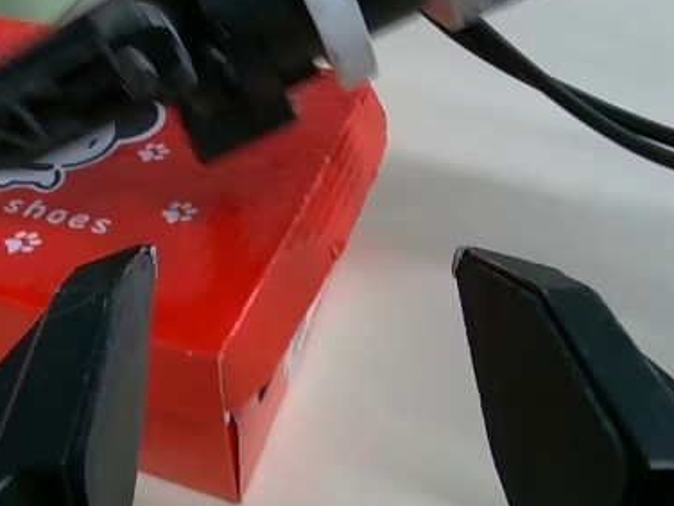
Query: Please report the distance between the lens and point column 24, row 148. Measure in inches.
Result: 7.3 inches
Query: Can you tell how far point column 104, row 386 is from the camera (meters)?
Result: 0.067 meters
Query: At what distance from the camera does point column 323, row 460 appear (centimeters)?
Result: 24.4 centimeters
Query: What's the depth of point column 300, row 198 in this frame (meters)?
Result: 0.212 meters
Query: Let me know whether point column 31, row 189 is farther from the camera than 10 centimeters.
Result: yes
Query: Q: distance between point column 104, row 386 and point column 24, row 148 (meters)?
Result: 0.140 meters
